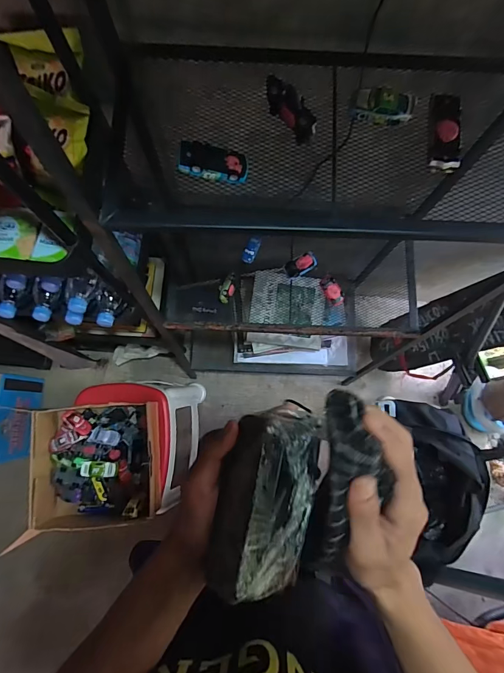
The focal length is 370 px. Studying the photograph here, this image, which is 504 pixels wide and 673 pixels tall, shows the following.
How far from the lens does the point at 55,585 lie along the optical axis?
1.249 m

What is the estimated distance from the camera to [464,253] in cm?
111.3

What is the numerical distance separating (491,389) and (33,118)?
1.412 m

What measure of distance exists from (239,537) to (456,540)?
72.6 cm

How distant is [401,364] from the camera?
4.332ft

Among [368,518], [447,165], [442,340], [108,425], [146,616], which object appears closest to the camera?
[368,518]

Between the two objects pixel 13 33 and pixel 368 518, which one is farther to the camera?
pixel 13 33

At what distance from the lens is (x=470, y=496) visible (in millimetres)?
780

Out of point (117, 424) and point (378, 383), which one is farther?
point (378, 383)

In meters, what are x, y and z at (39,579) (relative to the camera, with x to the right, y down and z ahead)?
(-0.728, 0.831, 1.245)

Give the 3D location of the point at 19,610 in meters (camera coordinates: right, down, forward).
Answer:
(-0.786, 0.924, 1.227)

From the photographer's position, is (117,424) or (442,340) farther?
(442,340)

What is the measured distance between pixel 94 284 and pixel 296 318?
605mm

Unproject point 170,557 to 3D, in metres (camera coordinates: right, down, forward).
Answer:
(-0.063, 0.170, 0.281)

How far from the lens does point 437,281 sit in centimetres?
124.0

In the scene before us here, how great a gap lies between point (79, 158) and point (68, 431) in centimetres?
62.0

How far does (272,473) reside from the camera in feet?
0.887

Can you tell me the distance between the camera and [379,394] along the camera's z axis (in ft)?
4.535

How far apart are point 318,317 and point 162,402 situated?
531mm

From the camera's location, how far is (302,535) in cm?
28.6

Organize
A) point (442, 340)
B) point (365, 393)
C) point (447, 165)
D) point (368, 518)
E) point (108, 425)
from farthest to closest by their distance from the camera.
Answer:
point (365, 393), point (442, 340), point (108, 425), point (447, 165), point (368, 518)

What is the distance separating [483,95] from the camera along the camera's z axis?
55.2 centimetres

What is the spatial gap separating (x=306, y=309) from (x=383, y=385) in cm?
49.7
